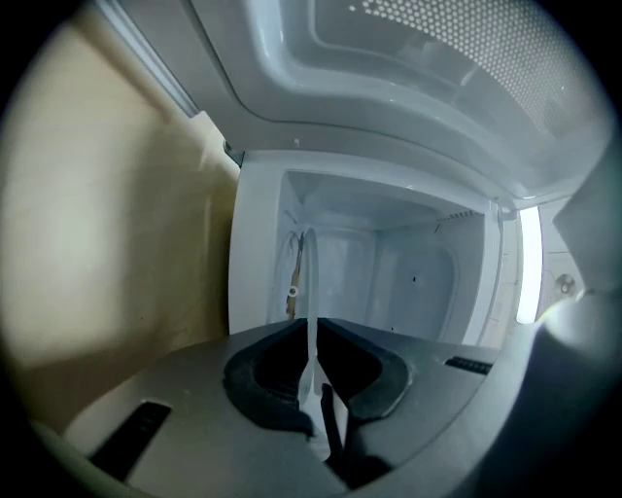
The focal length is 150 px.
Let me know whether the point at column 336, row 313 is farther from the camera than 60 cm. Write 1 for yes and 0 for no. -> 0
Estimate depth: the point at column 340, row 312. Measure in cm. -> 41.0 cm
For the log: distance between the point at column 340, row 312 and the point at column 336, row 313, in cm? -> 1.2 cm
